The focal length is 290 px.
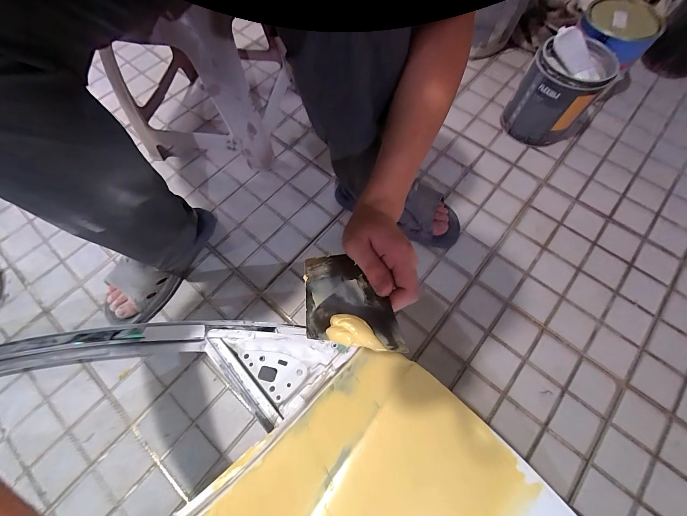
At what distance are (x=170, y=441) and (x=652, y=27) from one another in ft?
4.218

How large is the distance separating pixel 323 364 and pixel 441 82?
39.4cm

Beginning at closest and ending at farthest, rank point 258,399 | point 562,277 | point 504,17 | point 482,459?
point 482,459 → point 258,399 → point 562,277 → point 504,17

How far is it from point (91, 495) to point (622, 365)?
92.1 cm

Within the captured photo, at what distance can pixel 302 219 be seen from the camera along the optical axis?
2.140ft

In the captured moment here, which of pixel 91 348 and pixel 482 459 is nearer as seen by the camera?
pixel 482 459

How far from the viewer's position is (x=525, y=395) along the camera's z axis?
50.5cm

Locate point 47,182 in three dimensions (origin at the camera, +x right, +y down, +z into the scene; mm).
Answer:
(-288, -73, 281)

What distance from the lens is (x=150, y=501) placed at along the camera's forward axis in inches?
18.21

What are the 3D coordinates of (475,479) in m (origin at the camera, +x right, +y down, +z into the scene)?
(0.141, 0.238, 0.310)

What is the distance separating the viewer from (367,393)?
0.364m

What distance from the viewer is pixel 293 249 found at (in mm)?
621

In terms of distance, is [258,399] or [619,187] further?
[619,187]

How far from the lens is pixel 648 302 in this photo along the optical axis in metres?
0.566

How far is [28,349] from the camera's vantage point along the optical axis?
19.62 inches

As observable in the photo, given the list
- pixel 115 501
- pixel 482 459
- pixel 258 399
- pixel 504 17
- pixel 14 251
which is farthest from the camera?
pixel 504 17

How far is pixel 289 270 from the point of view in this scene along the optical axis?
0.602m

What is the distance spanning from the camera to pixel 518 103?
26.50 inches

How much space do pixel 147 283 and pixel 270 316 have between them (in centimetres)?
23.6

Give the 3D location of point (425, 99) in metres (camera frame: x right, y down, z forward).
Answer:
(0.094, -0.180, 0.329)

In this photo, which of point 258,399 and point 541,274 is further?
point 541,274

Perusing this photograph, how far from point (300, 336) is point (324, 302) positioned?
0.655ft

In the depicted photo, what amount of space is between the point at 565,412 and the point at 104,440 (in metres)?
0.786
